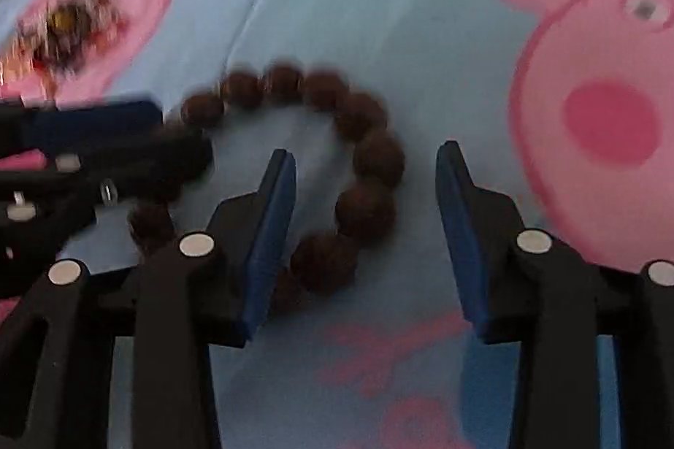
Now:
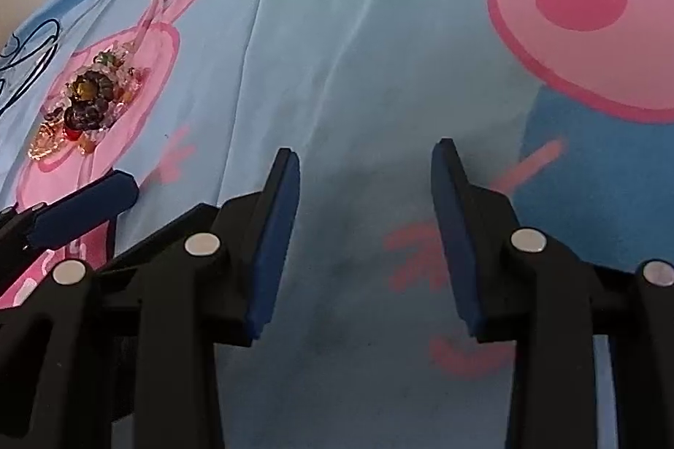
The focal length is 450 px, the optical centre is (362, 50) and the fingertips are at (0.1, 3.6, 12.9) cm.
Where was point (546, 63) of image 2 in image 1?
[556, 192]
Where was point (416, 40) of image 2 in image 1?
[422, 109]
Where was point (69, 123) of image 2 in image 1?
[38, 52]
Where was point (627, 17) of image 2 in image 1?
[654, 164]
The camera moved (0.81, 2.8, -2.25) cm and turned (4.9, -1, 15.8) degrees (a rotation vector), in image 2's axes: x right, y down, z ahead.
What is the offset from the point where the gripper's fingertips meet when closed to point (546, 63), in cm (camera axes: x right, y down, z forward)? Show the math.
In image 1: (556, 192)
Lens distortion: large, but it mostly cancels out here
Corrected for the turn = (556, 192) rotated by (-4.9, 1, -15.8) degrees = (608, 174)
Shift in y = 174 - 63 = 111 px
Pixels from centre = 174 - 50 = 124 px
Depth = (focal length × move down - pixels from centre × move ahead) / shift = (450 × 2.8 - 124 × (-2.25)) / 111 = (1260 - (-279)) / 111 = 1539 / 111 = 13.9 cm
Right of the camera ≈ 6.0 cm
Down from the camera ≈ 0.4 cm
Offset = (right, down, depth) - fingertips = (6.0, 0.4, 13.9) - (0.1, 3.6, 12.9) = (5.9, -3.2, 1.0) cm
Would closing now pinch that exact spot? no
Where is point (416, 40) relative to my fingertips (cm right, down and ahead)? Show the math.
In image 1: (422, 109)
Lens distortion: small
Corrected for the turn = (422, 109) rotated by (-4.9, 1, -15.8) degrees = (450, 128)
Shift in y = 128 - 40 = 88 px
Pixels from centre = 128 - 50 = 78 px
Depth = (focal length × move down - pixels from centre × move ahead) / shift = (450 × 2.8 - 78 × (-2.25)) / 88 = (1260 - (-175.5)) / 88 = 1435.5 / 88 = 16.3 cm
Right of the camera = (x - centre x) × depth / focal length = (416 - 362) × 16.3 / 450 = 2.0 cm
Down from the camera = (y - centre y) × depth / focal length = (40 - 50) × 16.3 / 450 = -0.4 cm
Offset = (right, down, depth) - fingertips = (2.0, -0.4, 16.3) - (0.1, 3.6, 12.9) = (1.9, -4.0, 3.4) cm
Would closing now pinch that exact spot? no
